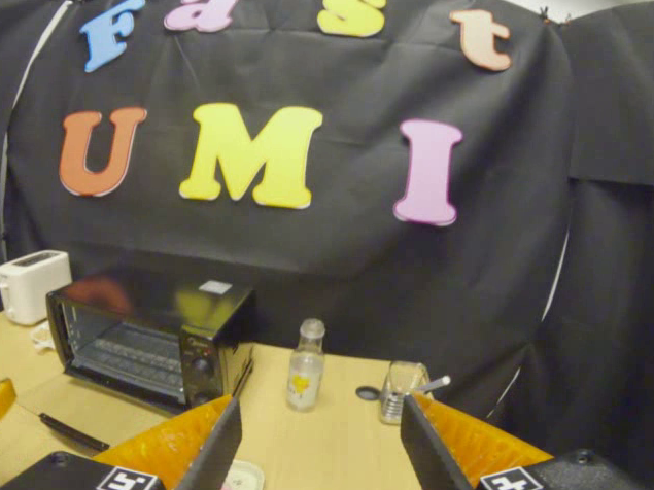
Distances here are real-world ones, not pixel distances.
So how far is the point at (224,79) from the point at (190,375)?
32.1 in

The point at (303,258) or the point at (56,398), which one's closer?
the point at (56,398)

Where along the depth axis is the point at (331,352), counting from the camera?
34.3 in

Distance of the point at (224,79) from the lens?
30.5 in

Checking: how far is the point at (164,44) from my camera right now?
29.5 in

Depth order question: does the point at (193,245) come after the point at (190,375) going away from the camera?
yes

